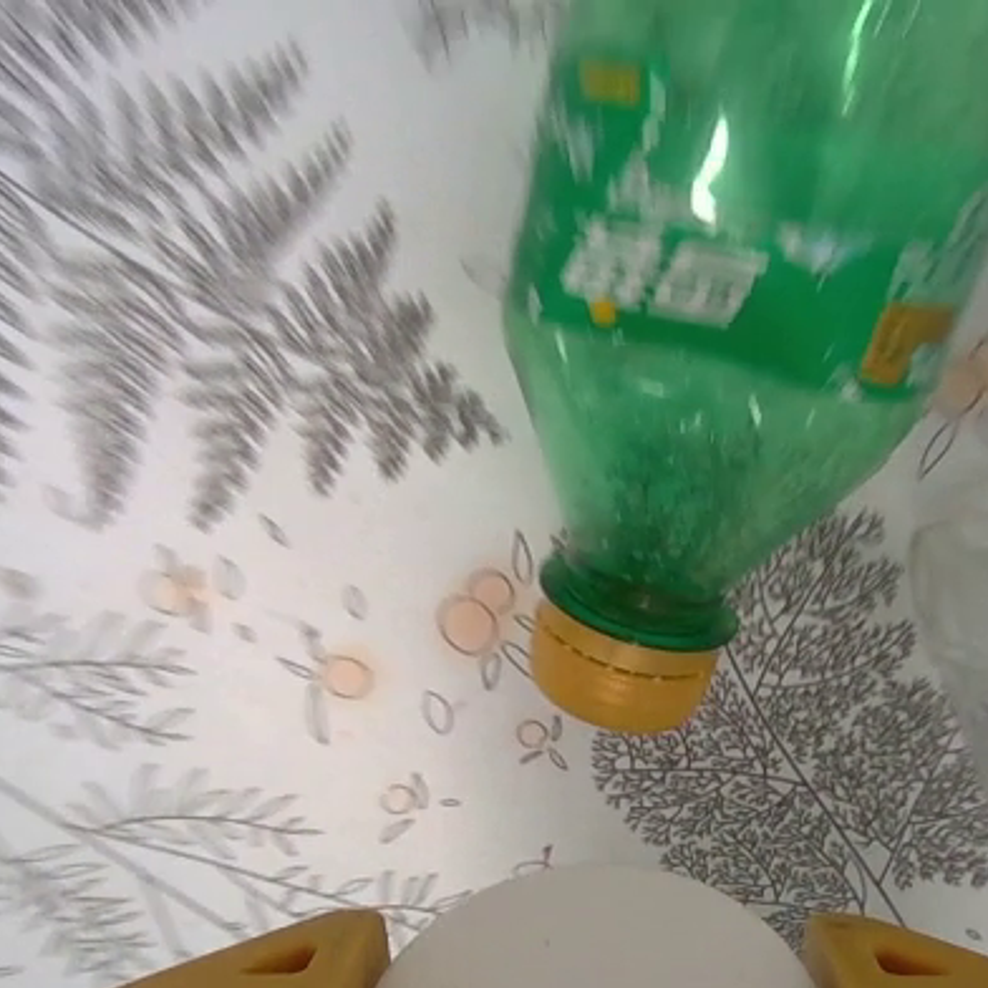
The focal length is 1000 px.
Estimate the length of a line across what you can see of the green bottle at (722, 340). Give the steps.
Real size ≈ 5.5 cm
Edge pixels: (505, 298), (935, 383)
Size in the image = √((935 - 505)² + (383 - 298)²) = 438 px
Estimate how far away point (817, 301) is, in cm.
11.2
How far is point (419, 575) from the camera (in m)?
0.176
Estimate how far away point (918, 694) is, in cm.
19.2
